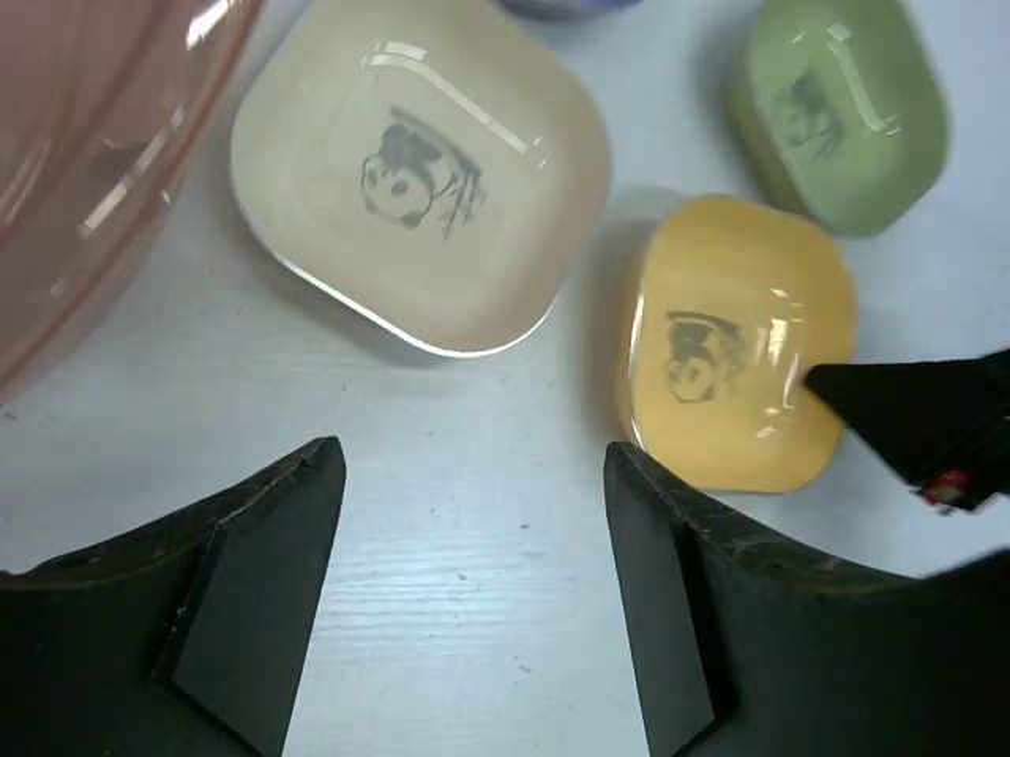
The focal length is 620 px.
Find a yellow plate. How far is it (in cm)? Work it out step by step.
Position in the image: (742, 300)
Edge pixels: (719, 490), (756, 205)
Size in pixels = sqrt((756 - 719)^2 + (490 - 205)^2) = 287 px
Actual size: about 15.0 cm
Depth = focal length * actual size / size in pixels = 620 * 15.0 / 287 = 32.4 cm
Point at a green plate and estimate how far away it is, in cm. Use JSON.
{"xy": [837, 98], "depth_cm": 39.1}
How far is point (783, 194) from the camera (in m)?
0.343
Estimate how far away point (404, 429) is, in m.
0.281
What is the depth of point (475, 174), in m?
0.297
